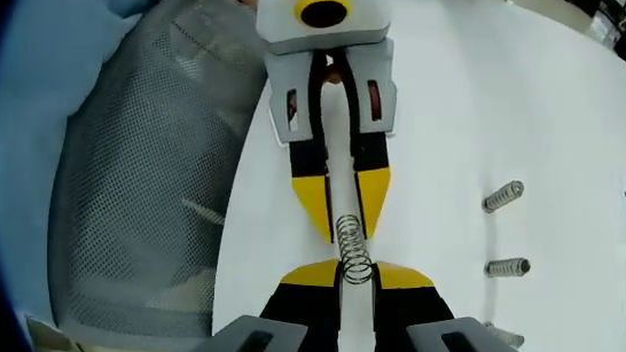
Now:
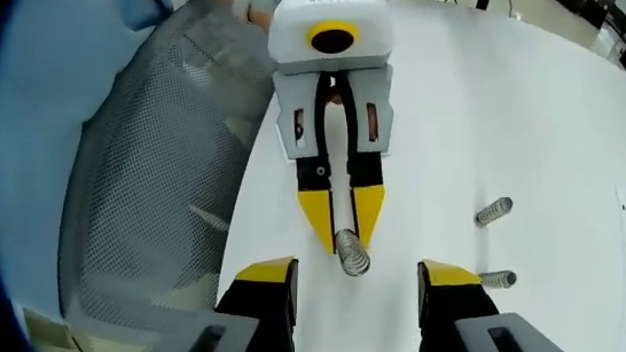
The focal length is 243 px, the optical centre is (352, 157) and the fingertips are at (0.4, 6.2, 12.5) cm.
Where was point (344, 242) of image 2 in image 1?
[345, 229]
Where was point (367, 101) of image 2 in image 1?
[368, 78]
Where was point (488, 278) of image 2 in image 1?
[497, 266]
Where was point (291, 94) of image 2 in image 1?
[283, 75]
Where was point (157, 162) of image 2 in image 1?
[146, 154]
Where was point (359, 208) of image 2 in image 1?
[364, 192]
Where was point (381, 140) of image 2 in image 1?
[385, 119]
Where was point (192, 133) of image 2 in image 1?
[182, 123]
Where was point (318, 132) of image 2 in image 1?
[312, 113]
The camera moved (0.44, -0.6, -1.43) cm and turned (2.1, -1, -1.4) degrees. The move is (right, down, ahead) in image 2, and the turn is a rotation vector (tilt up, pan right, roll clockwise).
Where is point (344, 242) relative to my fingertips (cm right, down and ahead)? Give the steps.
Same point in image 1: (345, 229)
Lens distortion: small
Without the rotation = (345, 229) rotated by (-2.1, 1, 1.4) degrees = (347, 239)
Disparity in x = 347 - 344 = 3 px, too small to triangulate
Estimated depth ≈ 14.2 cm
Right of the camera ≈ -0.5 cm
Down from the camera ≈ 5.2 cm
Offset = (right, down, depth) - fingertips = (-0.5, 5.2, 14.2) - (0.4, 6.2, 12.5) = (-0.9, -1.0, 1.7) cm
Between the fingers? no
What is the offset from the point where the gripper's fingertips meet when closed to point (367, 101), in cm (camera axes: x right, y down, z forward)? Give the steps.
Same point in image 1: (368, 78)
Lens distortion: too large to triangulate
Estimated depth ≈ 16.0 cm
Right of the camera = (x - centre x) × depth / focal length = (367 - 352) × 16.0 / 243 = 1.0 cm
Down from the camera = (y - centre y) × depth / focal length = (101 - 157) × 16.0 / 243 = -3.7 cm
Offset = (right, down, depth) - fingertips = (1.0, -3.7, 16.0) - (0.4, 6.2, 12.5) = (0.6, -9.9, 3.5) cm
Between the fingers? no
